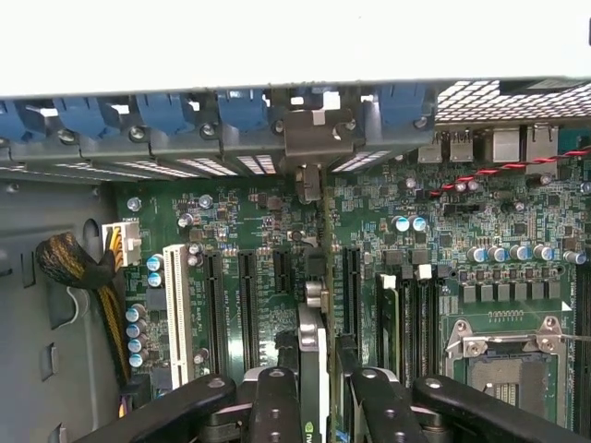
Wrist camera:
From the camera, how far is the gpu at (312, 347)? Answer: 14.6 cm
Farther one, the capacitors at (139, 328) or the blue retention clips at (166, 111)? Answer: the capacitors
distance the point at (437, 342) and the motherboard at (250, 231) Answer: 13.0 cm
Between the blue retention clips at (166, 111) and the point at (155, 237), what's the distance? Answer: 13.8 cm
How far does the point at (437, 342) lie from the point of view of this shot? Answer: 21.7 cm
